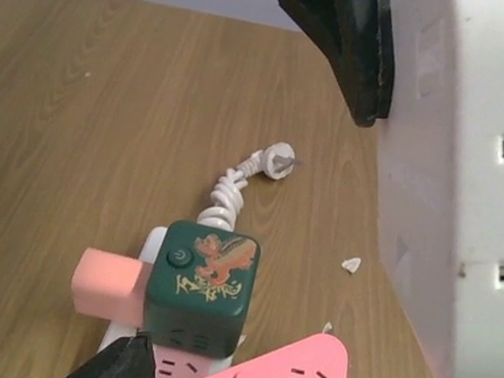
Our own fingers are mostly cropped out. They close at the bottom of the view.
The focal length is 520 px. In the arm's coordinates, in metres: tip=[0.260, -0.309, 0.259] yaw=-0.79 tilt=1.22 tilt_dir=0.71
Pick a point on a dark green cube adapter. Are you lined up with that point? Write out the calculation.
Dark green cube adapter: pixel (201, 281)
Going straight down, the gripper lands: below the picture
Error right in the picture ≈ -0.020 m
Error up in the picture ≈ 0.116 m
Picture right, in the arm's axes = (cos(yaw), sin(yaw)) = (cos(-0.79), sin(-0.79)) = (0.704, -0.710)
Picture up, in the arm's axes = (-sin(yaw), cos(yaw)) = (0.710, 0.704)
Move = error right × picture right + error up × picture up = -0.020 × (0.704, -0.710) + 0.116 × (0.710, 0.704) = (0.068, 0.096) m
New position = tip + move = (0.260, -0.309) + (0.068, 0.096) = (0.328, -0.213) m
Distance to move = √(0.068² + 0.096²) = 0.118 m
Lined up (within 0.02 m)? 0.118 ≥ 0.02, so no
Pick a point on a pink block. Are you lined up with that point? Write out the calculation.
Pink block: pixel (108, 281)
Going straight down, the gripper lands: below the picture
Error right in the picture ≈ -0.073 m
Error up in the picture ≈ 0.120 m
Picture right, in the arm's axes = (cos(yaw), sin(yaw)) = (cos(-0.79), sin(-0.79)) = (0.704, -0.710)
Picture up, in the arm's axes = (-sin(yaw), cos(yaw)) = (0.710, 0.704)
Move = error right × picture right + error up × picture up = -0.073 × (0.704, -0.710) + 0.120 × (0.710, 0.704) = (0.034, 0.136) m
New position = tip + move = (0.260, -0.309) + (0.034, 0.136) = (0.294, -0.173) m
Distance to move = √(0.034² + 0.136²) = 0.140 m
Lined up (within 0.02 m)? 0.140 ≥ 0.02, so no
